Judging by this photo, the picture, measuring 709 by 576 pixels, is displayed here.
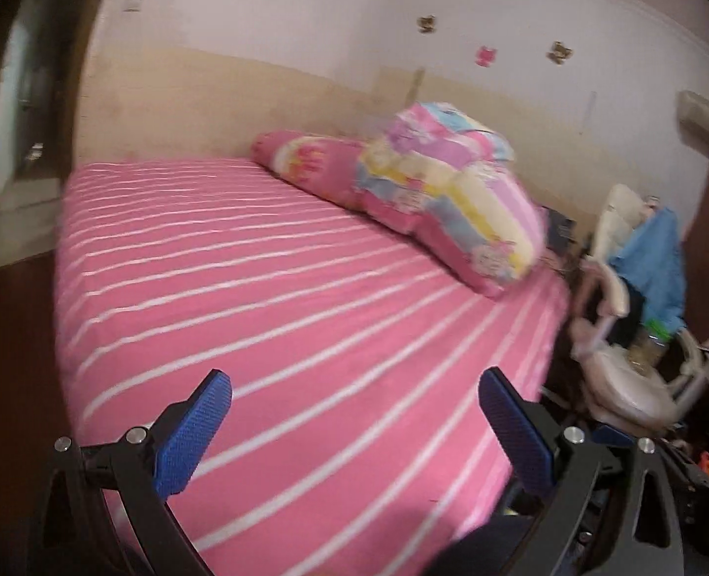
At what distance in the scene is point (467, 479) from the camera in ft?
0.995

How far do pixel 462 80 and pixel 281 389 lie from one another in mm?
2152

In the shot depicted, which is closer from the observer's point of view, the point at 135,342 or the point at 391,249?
the point at 135,342

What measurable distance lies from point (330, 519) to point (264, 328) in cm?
27.4

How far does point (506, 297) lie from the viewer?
0.780m

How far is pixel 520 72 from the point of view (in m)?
1.337

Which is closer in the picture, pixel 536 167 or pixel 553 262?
pixel 553 262

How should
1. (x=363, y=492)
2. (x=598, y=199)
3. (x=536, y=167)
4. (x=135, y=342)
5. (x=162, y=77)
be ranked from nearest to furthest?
(x=363, y=492) < (x=135, y=342) < (x=162, y=77) < (x=598, y=199) < (x=536, y=167)

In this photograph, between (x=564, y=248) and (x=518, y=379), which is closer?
(x=518, y=379)

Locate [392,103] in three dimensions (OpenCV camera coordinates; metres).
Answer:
(0.291, -1.403, 1.989)

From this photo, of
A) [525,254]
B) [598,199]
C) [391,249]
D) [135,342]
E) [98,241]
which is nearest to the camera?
[135,342]

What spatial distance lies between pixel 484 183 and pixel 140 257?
31.90 inches

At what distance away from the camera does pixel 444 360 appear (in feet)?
1.565

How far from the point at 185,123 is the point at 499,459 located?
5.840 ft

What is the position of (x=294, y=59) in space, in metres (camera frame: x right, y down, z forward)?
(-0.366, -1.395, 1.436)

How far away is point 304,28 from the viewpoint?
132.4 cm

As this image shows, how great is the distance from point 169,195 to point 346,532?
2.833ft

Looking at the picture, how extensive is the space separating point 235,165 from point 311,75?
3.288 feet

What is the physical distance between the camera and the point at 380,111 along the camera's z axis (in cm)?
207.1

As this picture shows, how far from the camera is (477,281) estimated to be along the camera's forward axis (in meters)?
0.742

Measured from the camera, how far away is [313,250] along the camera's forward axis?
2.192ft

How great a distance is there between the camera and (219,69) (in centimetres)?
116.5

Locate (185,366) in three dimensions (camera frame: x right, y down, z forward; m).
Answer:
(-0.201, 0.094, 0.313)
